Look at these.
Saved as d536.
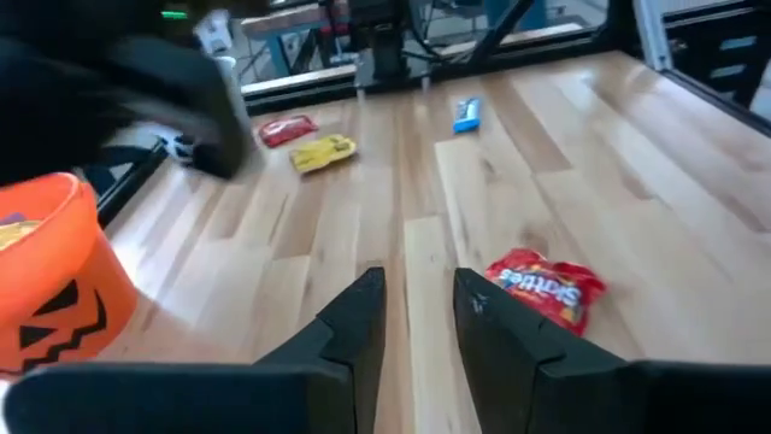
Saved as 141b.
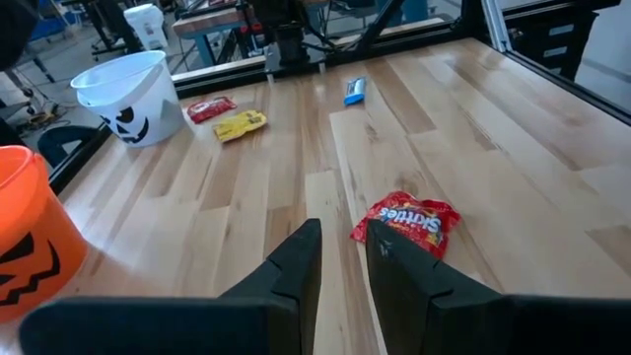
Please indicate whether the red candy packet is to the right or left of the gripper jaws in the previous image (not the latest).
right
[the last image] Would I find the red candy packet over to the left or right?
right
